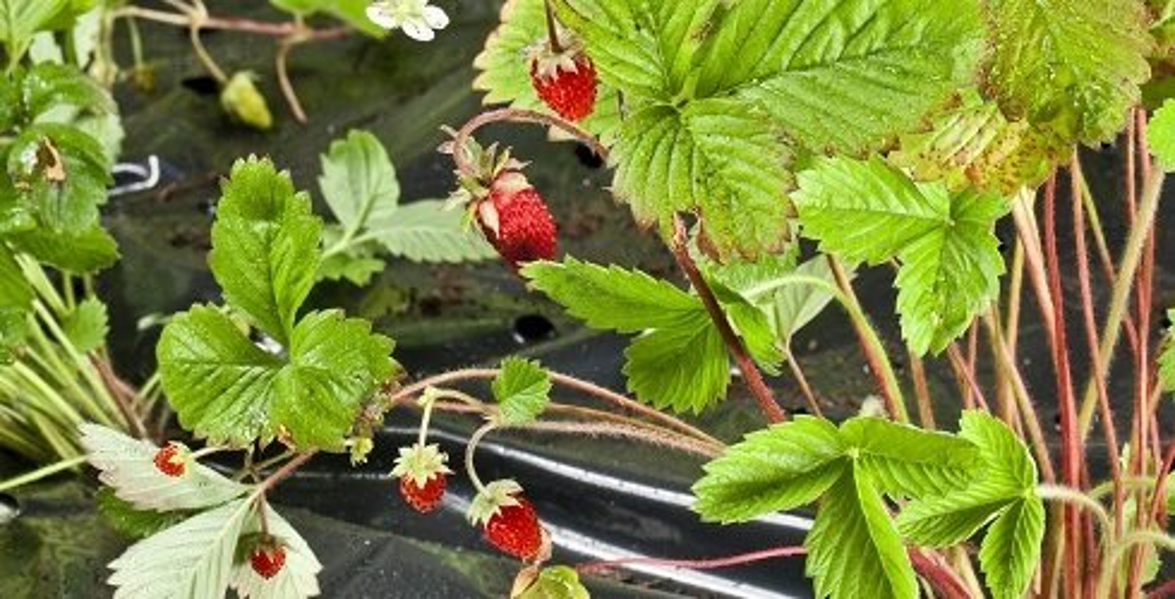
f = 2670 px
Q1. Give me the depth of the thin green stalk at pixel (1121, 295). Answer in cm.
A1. Somewhere near 62.5cm.

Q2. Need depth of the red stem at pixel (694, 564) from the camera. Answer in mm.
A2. That's 627mm.

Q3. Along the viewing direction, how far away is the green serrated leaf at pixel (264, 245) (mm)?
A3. It's 587mm away.

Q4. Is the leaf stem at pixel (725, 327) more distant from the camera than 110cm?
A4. no

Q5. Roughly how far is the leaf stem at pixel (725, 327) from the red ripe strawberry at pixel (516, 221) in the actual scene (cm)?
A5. Best guess: 5.2cm.

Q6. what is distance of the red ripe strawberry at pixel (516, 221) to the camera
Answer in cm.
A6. 54.8cm, roughly.

